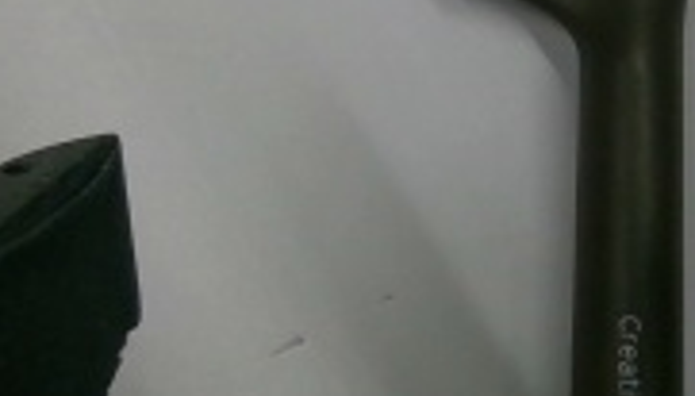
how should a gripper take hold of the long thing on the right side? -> close the jaws across its narrow width, on the straight part, rather than along its length.
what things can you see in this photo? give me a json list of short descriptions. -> ["dark piece with a slanted top on the left", "long dark bar with pale lettering on the right", "small dark marks on the pale surface"]
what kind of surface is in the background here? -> it's a plain, pale whitish-grey surface with a couple of small dark marks on it.
From the camera, how far is the point at (71, 59)? Roughly is fine. Answer in a sentence. -> It's roughly 17 cm from the lens.
Guess how far the point at (455, 155) is from the lens. Roughly is fine. Tell me briefly. -> About 16 cm.
How far is the point near (627, 132) from where the picture was taken? Roughly is fine. Tell me briefly. -> About 14 cm from the camera.
